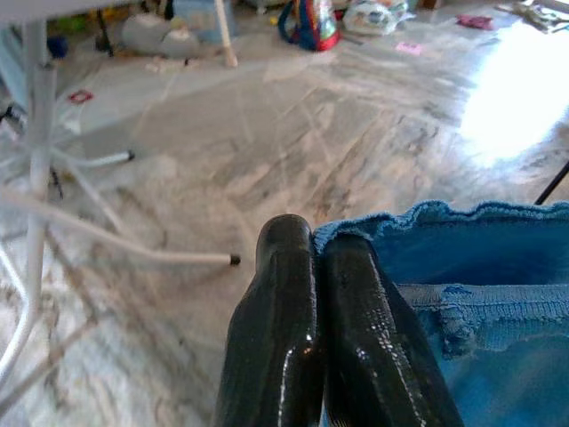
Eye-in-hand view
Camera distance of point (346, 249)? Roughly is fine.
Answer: 76 mm
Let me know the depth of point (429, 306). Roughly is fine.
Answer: 93 mm
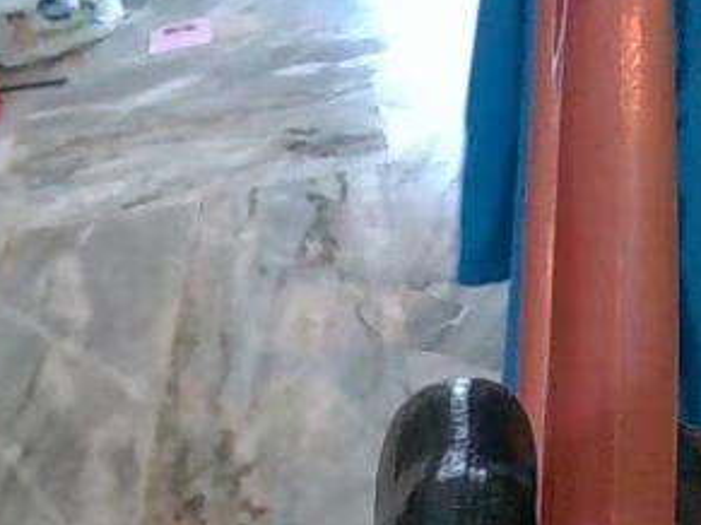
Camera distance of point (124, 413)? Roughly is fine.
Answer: 1239 mm
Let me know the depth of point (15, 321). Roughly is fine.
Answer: 1439 mm
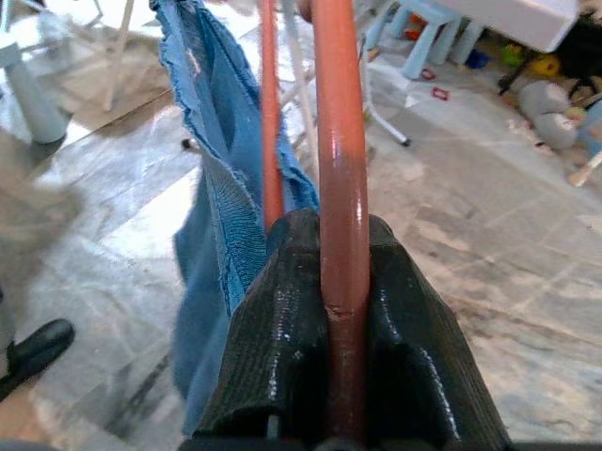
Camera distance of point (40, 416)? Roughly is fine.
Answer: 731 mm
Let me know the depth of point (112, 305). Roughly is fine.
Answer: 875 mm
